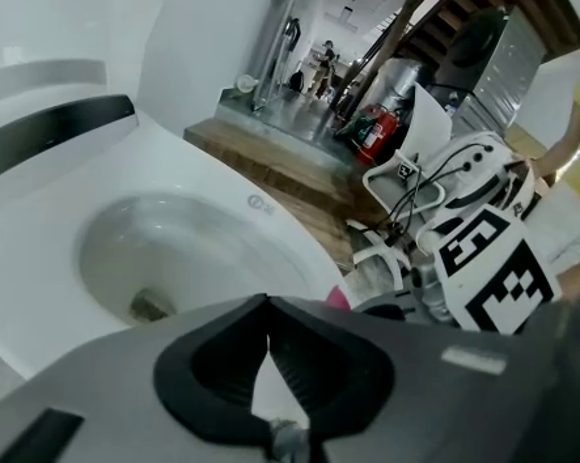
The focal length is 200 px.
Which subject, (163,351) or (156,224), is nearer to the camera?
(163,351)

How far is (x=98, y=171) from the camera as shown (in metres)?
0.180

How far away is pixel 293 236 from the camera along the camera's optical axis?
1.050ft

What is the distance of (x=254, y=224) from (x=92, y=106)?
304mm

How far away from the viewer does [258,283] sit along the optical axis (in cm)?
38.8

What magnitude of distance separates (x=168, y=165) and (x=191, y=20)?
662 millimetres

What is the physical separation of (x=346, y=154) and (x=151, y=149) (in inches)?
56.38

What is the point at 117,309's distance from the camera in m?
0.299

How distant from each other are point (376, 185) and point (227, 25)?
107.8 centimetres

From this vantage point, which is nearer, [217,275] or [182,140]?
[182,140]

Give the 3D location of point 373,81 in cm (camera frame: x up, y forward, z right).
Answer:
(187.9, 206.1, 115.8)

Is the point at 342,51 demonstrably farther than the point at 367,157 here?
Yes

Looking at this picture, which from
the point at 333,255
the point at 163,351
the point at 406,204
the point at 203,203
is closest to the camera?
the point at 163,351

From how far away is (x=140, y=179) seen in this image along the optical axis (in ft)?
0.764

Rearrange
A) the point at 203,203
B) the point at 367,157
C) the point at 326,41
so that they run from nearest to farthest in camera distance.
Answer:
the point at 203,203 → the point at 367,157 → the point at 326,41

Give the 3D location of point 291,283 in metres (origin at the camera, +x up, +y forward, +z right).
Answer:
(-0.084, 0.323, 0.003)

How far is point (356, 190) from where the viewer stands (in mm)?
1220

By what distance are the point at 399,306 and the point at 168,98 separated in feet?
3.009

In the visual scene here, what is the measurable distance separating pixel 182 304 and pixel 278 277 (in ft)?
0.793

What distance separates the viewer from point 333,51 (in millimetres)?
3407

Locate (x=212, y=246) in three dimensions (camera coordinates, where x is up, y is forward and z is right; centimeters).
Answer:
(-3.5, 39.7, -16.1)

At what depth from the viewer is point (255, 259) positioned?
1.238ft

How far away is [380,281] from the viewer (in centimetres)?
106.5
